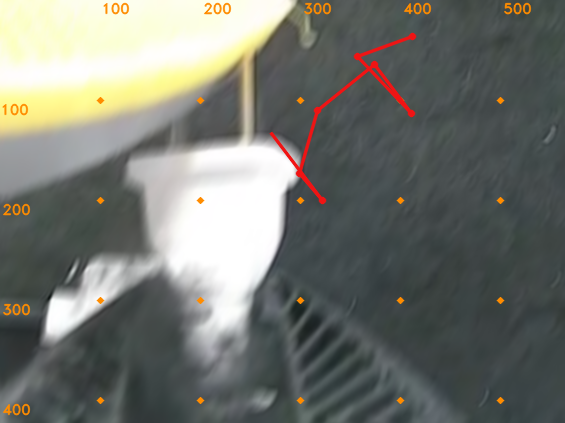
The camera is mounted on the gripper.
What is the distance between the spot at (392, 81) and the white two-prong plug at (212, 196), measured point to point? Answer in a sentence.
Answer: It comes to 5.0 inches.
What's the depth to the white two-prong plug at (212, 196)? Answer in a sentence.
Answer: It's roughly 4.4 inches from the lens.
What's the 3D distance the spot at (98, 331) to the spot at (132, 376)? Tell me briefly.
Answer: Roughly 0.3 inches in a straight line.
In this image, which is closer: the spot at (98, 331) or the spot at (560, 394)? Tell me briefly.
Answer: The spot at (98, 331).
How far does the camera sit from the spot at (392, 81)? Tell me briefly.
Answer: Around 8.9 inches.
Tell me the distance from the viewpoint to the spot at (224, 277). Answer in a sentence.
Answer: It's 4.6 inches away.
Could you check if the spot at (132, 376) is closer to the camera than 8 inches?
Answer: Yes.
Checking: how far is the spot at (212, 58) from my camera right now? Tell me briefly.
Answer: Close to 4.0 inches.
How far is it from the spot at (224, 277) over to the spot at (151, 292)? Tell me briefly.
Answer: Just about 0.5 inches.
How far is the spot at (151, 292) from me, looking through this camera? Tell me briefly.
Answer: Roughly 4.7 inches from the viewpoint.
